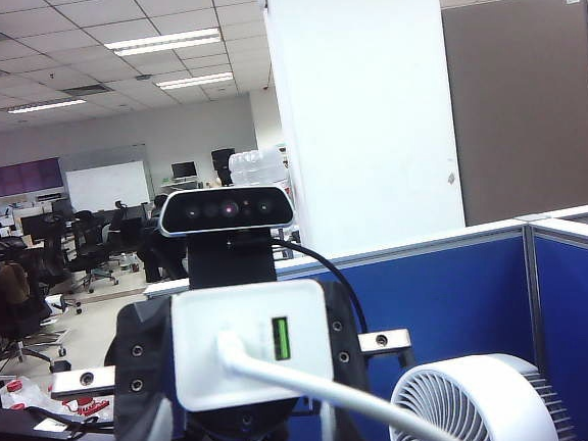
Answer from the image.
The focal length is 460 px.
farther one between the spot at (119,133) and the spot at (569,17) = The spot at (119,133).
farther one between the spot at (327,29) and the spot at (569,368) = The spot at (327,29).
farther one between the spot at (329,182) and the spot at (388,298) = The spot at (329,182).
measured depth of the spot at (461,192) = 1.73m.
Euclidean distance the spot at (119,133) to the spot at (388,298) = 5.10m.
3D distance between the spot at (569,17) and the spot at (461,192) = 0.73m.
